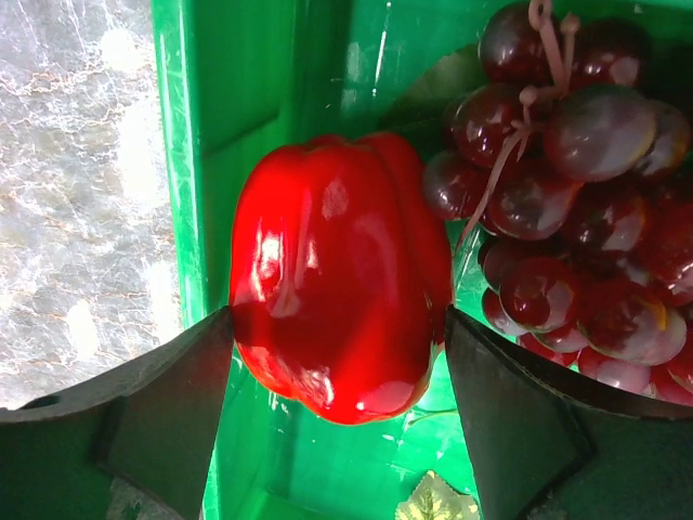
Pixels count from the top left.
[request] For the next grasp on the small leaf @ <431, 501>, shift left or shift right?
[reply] right
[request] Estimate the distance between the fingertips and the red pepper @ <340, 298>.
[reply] about 2.8 cm
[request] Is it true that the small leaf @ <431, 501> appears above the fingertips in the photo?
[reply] no
